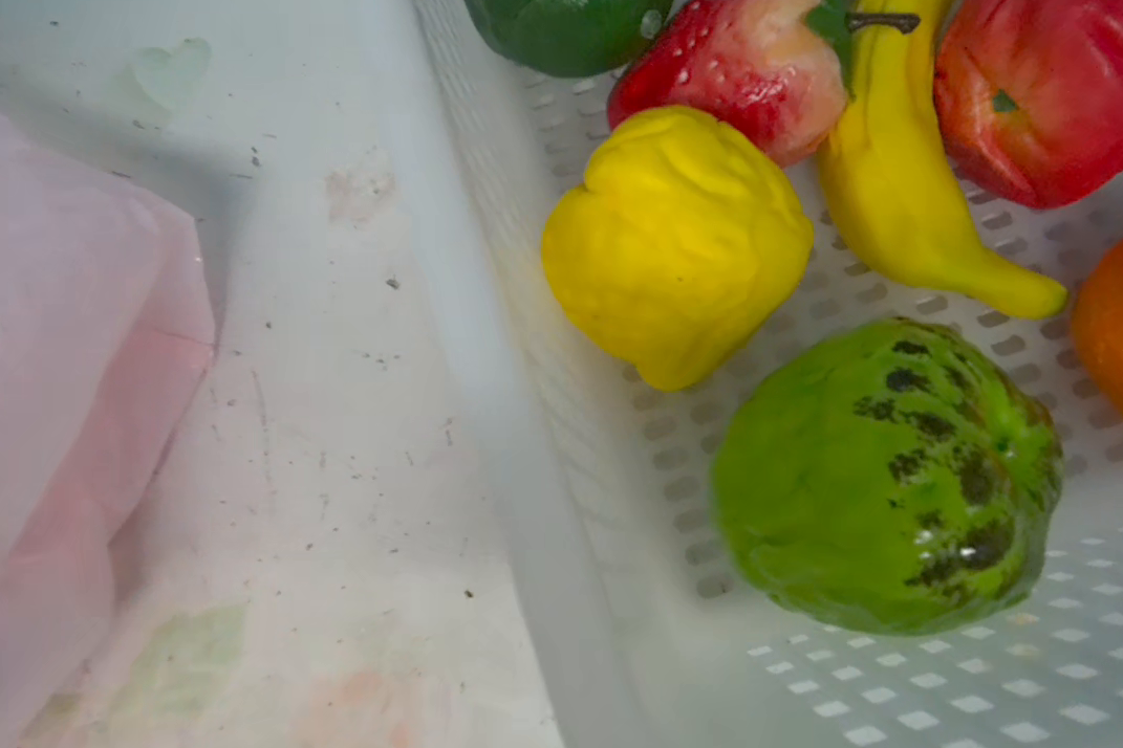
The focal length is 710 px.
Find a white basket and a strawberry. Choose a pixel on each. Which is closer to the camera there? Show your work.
White basket: pixel (561, 615), depth ≈ 11.9 cm
Strawberry: pixel (737, 55), depth ≈ 20.3 cm
Depths: 11.9 < 20.3
Closer to the camera: white basket
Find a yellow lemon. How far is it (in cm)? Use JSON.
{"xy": [676, 239], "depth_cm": 17.6}
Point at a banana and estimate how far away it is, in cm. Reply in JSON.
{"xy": [900, 128], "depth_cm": 21.3}
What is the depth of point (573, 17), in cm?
21.6
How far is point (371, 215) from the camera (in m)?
0.27
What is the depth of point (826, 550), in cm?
15.3
